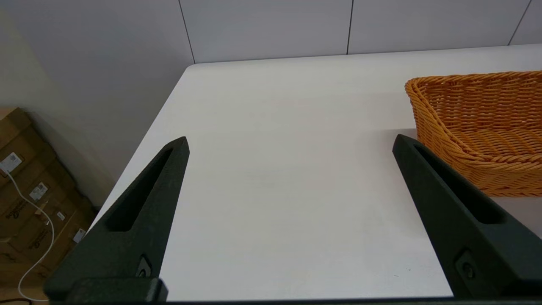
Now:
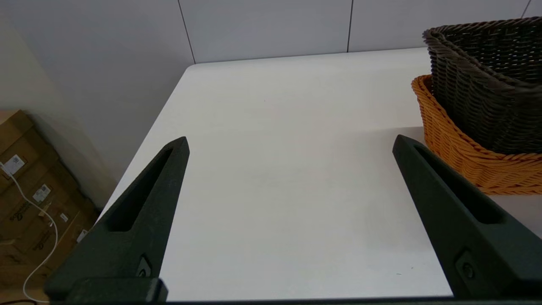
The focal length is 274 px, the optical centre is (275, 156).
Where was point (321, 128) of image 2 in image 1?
[320, 129]
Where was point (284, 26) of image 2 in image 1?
[284, 27]
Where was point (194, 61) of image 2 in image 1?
[193, 61]
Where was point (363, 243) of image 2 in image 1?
[362, 244]
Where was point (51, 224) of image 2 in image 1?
[48, 223]
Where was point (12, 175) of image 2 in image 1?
[9, 173]
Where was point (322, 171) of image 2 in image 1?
[321, 172]
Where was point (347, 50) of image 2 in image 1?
[346, 52]
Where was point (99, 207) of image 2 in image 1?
[96, 206]
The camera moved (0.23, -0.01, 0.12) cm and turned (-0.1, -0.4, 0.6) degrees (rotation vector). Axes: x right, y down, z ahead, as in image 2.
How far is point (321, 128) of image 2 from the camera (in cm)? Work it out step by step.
Same point in image 1: (320, 129)
Lens distortion: small
With the camera's turn undone = (320, 129) rotated by (0.1, 0.4, -0.6) degrees = (322, 128)
Parallax in x = 322 − 321 = 1 px, too small to triangulate
Estimated depth ≈ 47.4 cm
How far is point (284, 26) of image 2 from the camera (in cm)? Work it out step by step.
Same point in image 1: (284, 27)
Lens distortion: small
With the camera's turn undone = (284, 27) rotated by (0.1, 0.4, -0.6) degrees = (285, 26)
Parallax in x = 285 − 284 = 1 px, too small to triangulate
Estimated depth ≈ 67.6 cm
